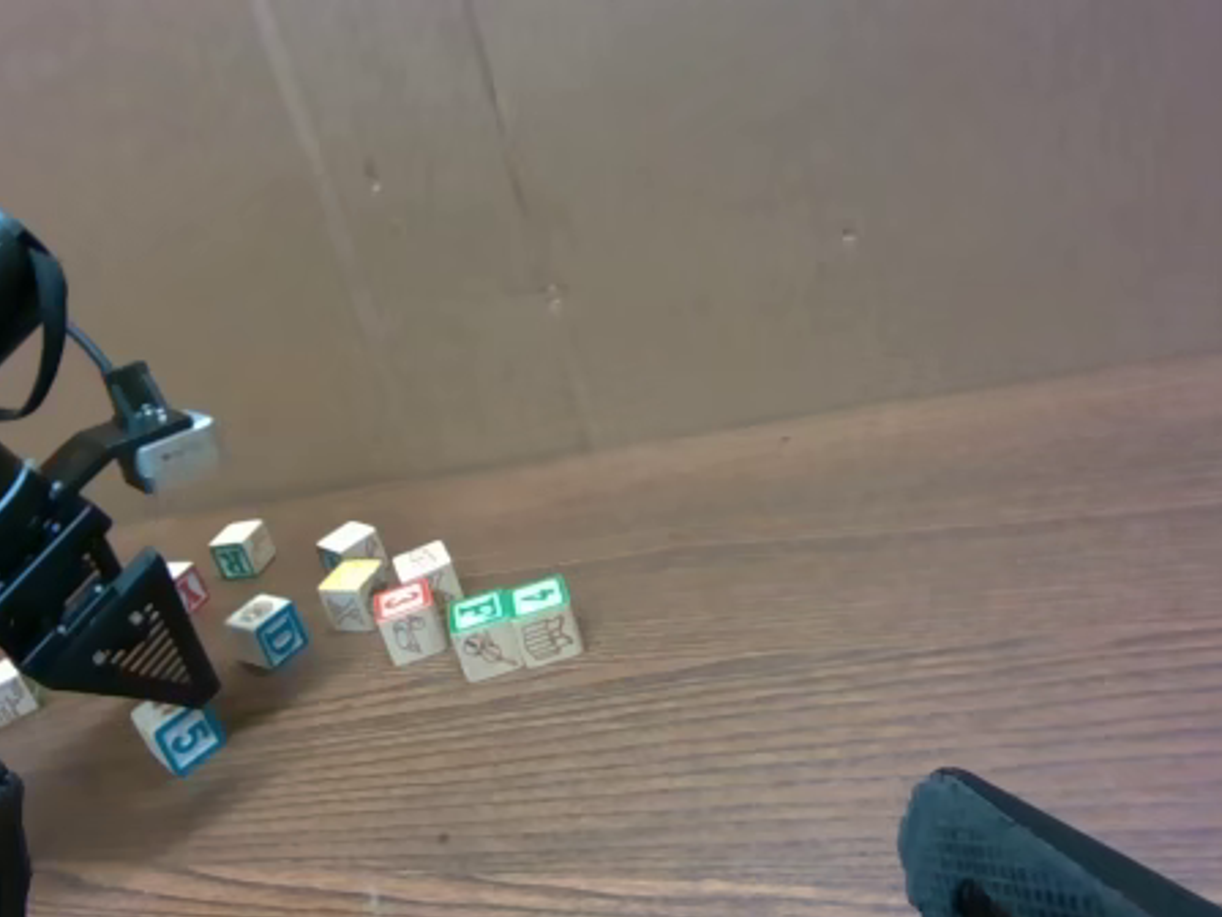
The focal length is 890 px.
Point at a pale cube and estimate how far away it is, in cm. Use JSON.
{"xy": [405, 609], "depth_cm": 46.5}
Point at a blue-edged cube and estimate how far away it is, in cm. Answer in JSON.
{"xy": [265, 623], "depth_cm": 50.3}
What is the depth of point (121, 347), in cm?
74.6
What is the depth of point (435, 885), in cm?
33.3
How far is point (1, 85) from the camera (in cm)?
66.5
